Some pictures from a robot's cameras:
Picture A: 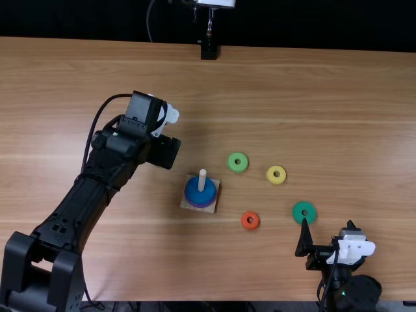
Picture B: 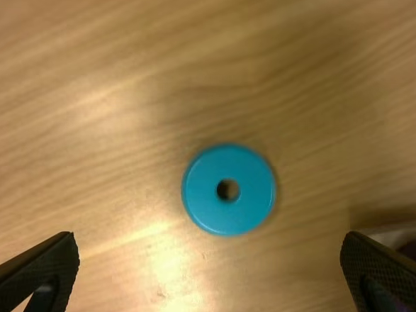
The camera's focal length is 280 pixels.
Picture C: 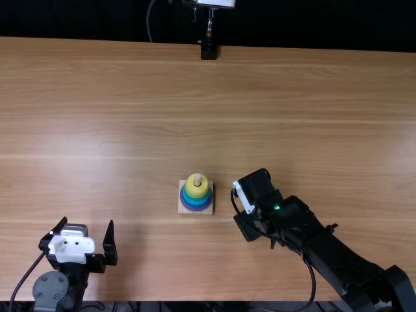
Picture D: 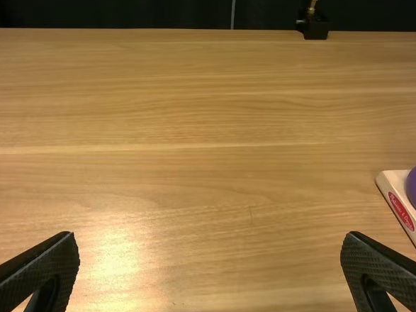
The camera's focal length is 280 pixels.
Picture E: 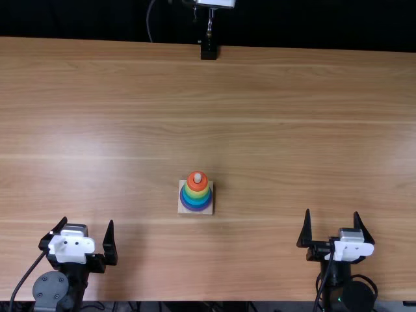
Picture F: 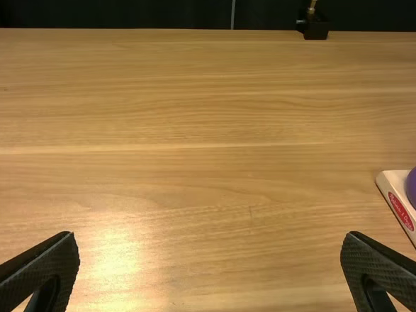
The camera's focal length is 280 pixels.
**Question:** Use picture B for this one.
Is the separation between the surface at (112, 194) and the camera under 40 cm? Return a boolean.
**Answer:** True

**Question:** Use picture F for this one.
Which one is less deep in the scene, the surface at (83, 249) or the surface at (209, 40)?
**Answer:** The surface at (83, 249).

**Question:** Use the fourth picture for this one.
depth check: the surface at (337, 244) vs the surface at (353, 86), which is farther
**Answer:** The surface at (353, 86).

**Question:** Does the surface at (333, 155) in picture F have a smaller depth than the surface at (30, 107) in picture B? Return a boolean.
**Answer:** False

